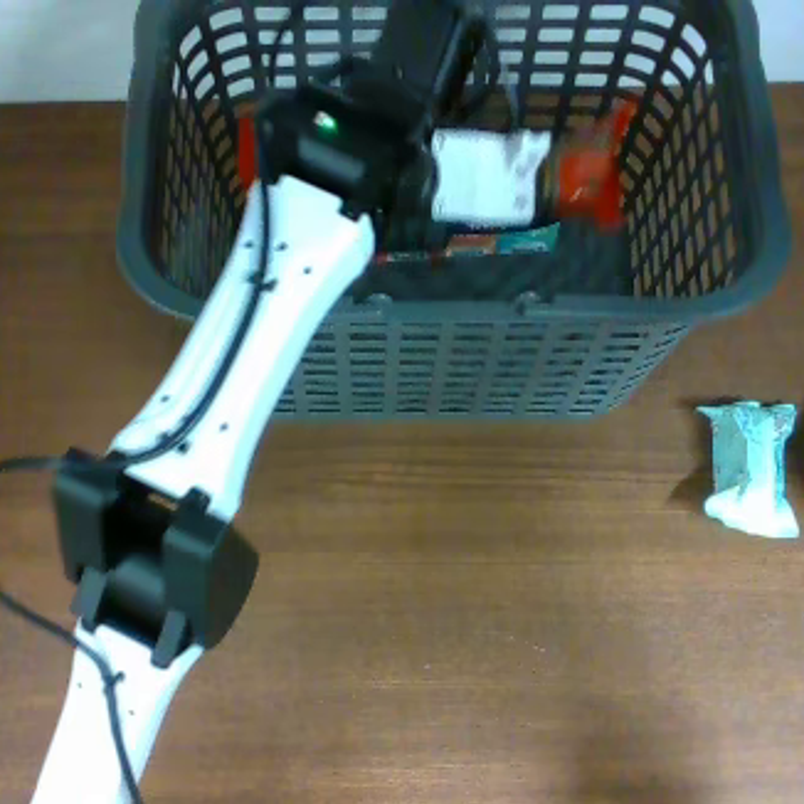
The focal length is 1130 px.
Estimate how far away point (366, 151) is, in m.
0.570
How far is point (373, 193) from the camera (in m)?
0.564
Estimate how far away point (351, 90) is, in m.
0.585
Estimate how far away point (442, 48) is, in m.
0.621
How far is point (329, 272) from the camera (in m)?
0.571
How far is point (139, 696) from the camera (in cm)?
61.3
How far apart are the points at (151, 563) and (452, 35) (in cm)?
33.4
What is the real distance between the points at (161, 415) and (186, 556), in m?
0.071
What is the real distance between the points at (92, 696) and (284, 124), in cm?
32.5
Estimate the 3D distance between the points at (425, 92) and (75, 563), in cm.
31.7
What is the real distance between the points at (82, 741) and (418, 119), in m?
0.384
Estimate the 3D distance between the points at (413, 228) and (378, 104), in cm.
18.3
